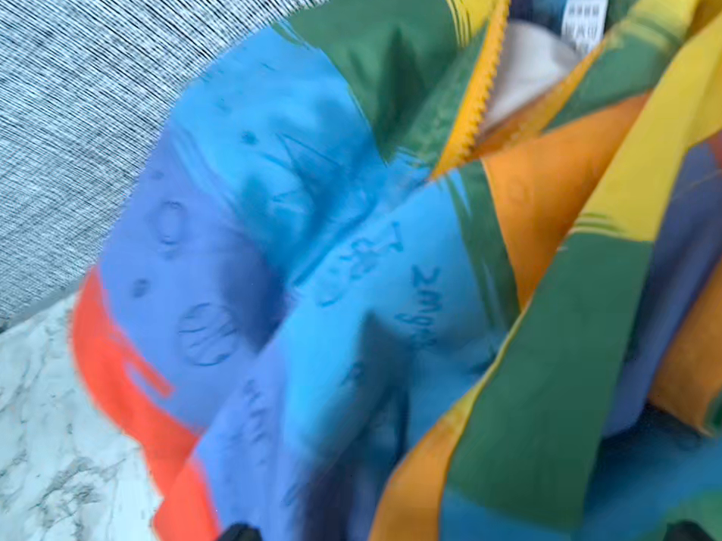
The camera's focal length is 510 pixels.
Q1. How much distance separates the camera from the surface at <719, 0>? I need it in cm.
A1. The depth is 10.7cm.

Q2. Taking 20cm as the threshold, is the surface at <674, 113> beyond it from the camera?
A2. no

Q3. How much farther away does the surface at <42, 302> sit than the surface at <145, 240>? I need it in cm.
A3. Roughly 56.5cm farther from the camera.

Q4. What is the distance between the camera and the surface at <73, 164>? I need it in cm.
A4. That's 53.3cm.

